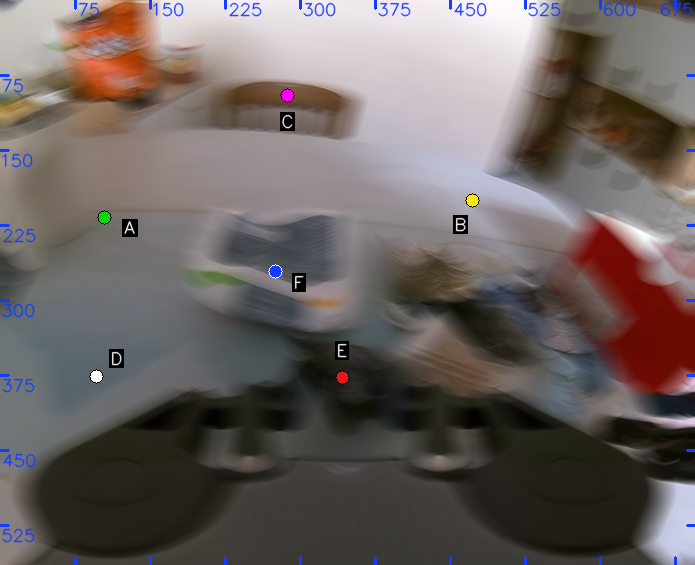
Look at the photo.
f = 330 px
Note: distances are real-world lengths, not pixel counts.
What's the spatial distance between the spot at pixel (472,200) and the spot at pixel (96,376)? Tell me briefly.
Best guess: 51.9 cm.
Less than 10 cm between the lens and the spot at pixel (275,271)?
No.
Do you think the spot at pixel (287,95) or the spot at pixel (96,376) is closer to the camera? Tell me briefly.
The spot at pixel (96,376), it seems.
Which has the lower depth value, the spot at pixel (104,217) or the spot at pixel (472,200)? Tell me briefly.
The spot at pixel (104,217), I think.
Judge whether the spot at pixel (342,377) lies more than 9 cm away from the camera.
Yes.
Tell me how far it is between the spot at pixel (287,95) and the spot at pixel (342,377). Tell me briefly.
Somewhere around 108.5 cm.
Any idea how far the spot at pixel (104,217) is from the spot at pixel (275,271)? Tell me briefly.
Just about 23.1 cm.
